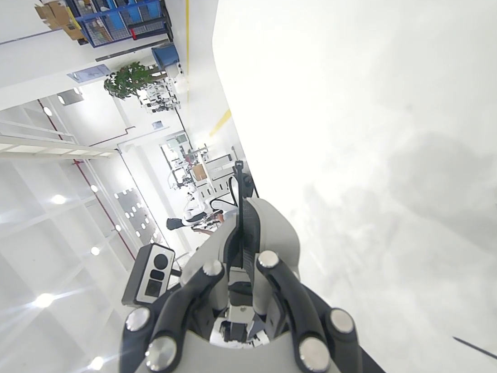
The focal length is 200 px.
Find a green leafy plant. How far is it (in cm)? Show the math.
Pixel: (124, 83)
Opposite edges: (109, 92), (149, 69)
Size in the image = √((149 − 109)² + (92 − 69)²) = 46 px
Actual size ≈ 111.7 cm
Distance = focal length × actual size / size in the image = 200 × 111.7 / 46 = 485.7 cm
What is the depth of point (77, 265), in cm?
458.7
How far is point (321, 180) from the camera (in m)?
0.250
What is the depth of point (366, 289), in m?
0.242
